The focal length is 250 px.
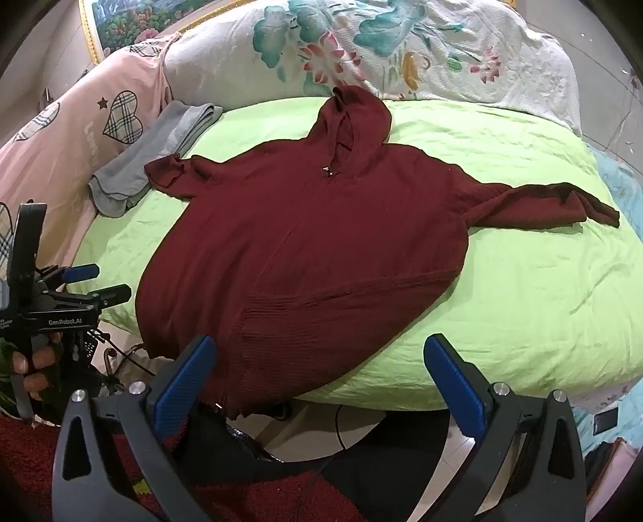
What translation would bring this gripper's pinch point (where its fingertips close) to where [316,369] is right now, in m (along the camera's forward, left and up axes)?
(0.063, 0.004, -0.051)

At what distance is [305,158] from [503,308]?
363 mm

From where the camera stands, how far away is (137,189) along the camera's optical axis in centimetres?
49.1

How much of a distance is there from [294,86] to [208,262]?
649mm

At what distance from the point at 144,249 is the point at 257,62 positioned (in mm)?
623

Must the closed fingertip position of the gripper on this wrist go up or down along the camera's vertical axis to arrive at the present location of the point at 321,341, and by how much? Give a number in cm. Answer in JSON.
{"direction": "down", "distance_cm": 2.7}

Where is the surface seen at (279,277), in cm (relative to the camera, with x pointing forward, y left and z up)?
(22.5, 3.6, -1.2)

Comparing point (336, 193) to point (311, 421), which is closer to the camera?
point (336, 193)

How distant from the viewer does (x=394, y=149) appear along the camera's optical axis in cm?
39.5

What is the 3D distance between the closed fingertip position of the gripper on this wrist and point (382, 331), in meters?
0.091

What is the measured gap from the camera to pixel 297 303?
0.210 metres

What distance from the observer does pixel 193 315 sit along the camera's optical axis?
213 millimetres

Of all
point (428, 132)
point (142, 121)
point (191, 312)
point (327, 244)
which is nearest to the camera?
point (191, 312)

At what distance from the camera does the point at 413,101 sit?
557mm

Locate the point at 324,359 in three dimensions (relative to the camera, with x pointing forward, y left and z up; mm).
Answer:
(193, -4, -78)

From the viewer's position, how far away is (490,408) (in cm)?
5.6

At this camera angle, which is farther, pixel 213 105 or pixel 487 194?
pixel 213 105

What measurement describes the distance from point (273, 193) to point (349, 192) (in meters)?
0.102

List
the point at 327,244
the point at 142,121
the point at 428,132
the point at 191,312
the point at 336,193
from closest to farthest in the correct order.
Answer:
the point at 191,312 < the point at 327,244 < the point at 336,193 < the point at 428,132 < the point at 142,121

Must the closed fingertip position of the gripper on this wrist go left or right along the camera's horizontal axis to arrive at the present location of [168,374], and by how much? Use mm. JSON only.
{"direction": "left", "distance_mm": 58}

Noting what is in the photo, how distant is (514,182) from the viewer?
0.321m

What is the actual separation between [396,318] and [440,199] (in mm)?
176

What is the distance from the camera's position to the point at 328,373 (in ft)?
0.639

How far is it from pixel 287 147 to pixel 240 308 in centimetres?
33.4

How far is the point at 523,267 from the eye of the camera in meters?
0.223

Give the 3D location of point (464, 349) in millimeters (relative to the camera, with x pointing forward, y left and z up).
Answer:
(197, -139, -82)

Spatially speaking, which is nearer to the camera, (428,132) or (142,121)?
(428,132)
